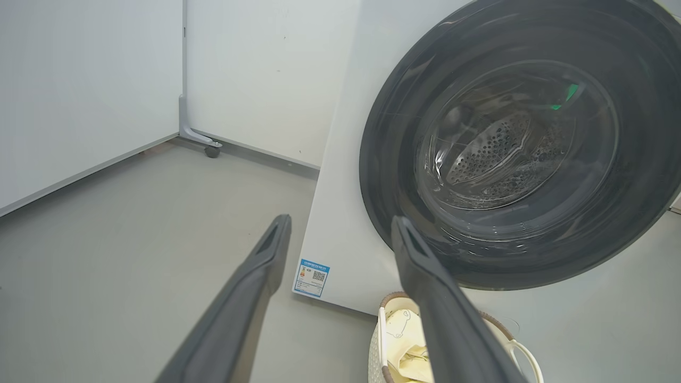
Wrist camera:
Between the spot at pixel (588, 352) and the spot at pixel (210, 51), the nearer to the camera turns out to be the spot at pixel (588, 352).
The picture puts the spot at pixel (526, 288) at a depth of 47.7 centimeters.
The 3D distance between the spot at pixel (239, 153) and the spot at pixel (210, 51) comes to 43.3 centimeters.
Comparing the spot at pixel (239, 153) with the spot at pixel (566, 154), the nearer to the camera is the spot at pixel (566, 154).
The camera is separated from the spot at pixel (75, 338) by 44.6 centimeters.
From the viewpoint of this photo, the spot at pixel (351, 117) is 41.4 centimeters away.
